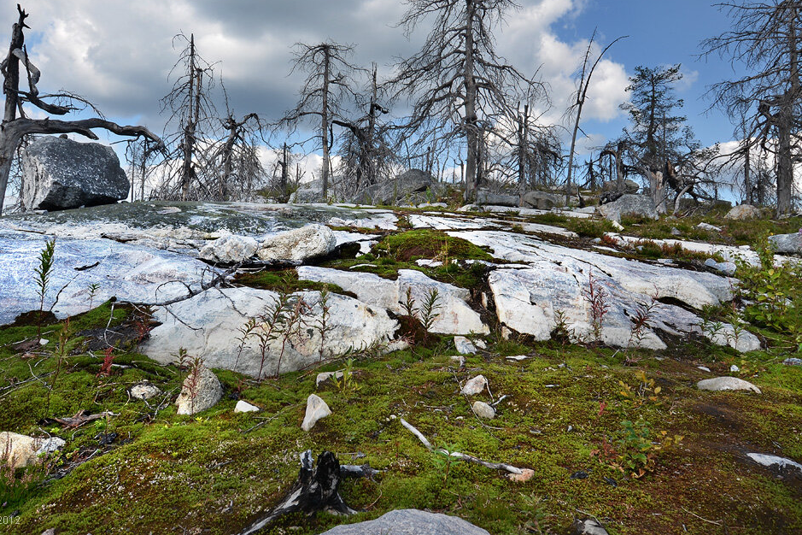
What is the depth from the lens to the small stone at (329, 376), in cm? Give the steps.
Edges: (316, 380), (343, 372)
Real size across the line of sight ≈ 24.8 cm
Size in the image = √((343 - 316)² + (380 - 372)²) = 28 px
Focal length ≈ 400 px
Depth = focal length × real size / size in the image = 400 × 24.8 / 28 = 354.3 cm
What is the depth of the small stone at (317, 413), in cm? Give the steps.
Edges: (300, 427), (328, 406)
Real size across the line of sight ≈ 23.5 cm
Size in the image = √((328 - 300)² + (427 - 406)²) = 35 px
Depth = focal length × real size / size in the image = 400 × 23.5 / 35 = 268.6 cm
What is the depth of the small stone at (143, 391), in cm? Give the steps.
Edges: (129, 396), (156, 386)
Real size across the line of sight ≈ 21.8 cm
Size in the image = √((156 - 129)² + (396 - 386)²) = 29 px
Depth = focal length × real size / size in the image = 400 × 21.8 / 29 = 300.7 cm
